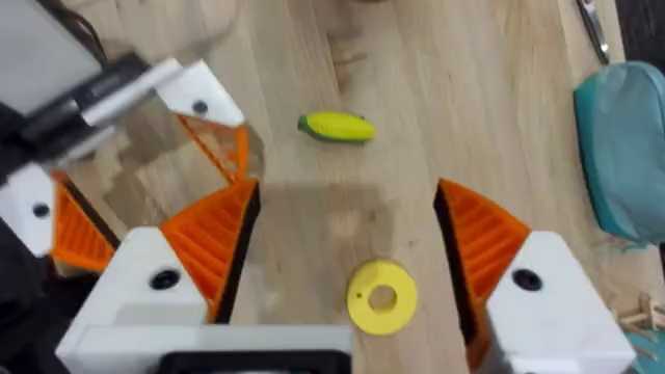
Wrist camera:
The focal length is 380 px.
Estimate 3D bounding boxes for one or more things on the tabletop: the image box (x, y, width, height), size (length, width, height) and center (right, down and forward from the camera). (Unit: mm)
yellow toy corn: [298, 111, 77, 31], [88, 33, 32], [4, -71, 457] mm

